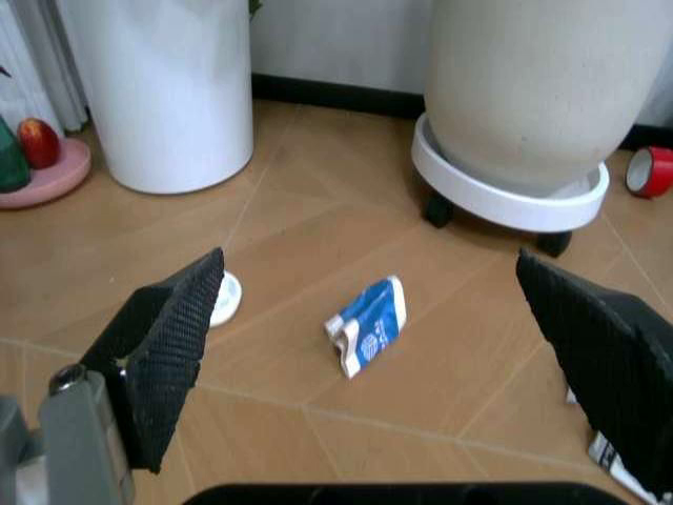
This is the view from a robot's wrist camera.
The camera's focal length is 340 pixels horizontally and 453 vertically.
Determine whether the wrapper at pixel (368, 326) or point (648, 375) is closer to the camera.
point (648, 375)

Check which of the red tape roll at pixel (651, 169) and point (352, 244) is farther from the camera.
red tape roll at pixel (651, 169)

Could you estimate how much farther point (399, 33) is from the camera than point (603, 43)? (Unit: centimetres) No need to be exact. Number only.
52

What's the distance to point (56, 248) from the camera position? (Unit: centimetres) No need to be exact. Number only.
61

